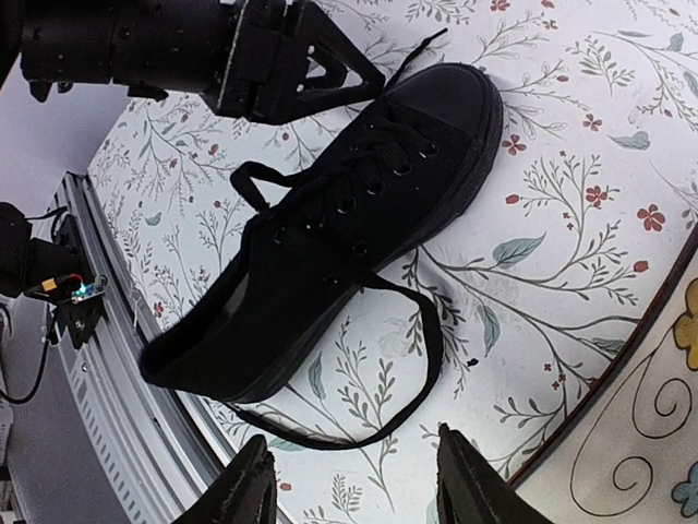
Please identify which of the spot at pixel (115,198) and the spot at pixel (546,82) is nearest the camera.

spot at pixel (546,82)

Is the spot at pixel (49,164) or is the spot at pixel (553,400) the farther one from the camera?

spot at pixel (49,164)

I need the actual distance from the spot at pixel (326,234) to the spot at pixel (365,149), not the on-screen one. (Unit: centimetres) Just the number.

4.9

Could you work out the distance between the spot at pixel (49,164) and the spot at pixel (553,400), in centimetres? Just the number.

68.8

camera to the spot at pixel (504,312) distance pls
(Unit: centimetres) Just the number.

18.2

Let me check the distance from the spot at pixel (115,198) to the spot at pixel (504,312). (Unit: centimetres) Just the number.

41.2

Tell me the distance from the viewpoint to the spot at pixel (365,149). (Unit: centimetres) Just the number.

18.7

